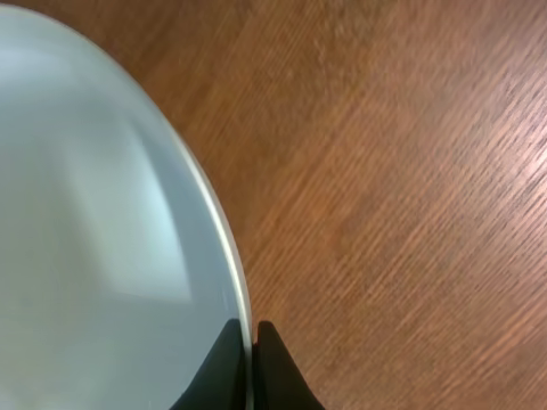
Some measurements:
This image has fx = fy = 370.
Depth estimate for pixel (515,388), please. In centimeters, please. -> It's about 16.3 cm away.
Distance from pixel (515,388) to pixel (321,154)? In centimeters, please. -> roughly 12.9 cm
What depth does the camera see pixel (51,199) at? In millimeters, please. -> That's 95 mm.
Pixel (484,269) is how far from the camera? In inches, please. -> I'd say 6.2 in.
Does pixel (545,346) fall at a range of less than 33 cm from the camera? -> yep
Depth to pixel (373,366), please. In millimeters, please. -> 169 mm or so.
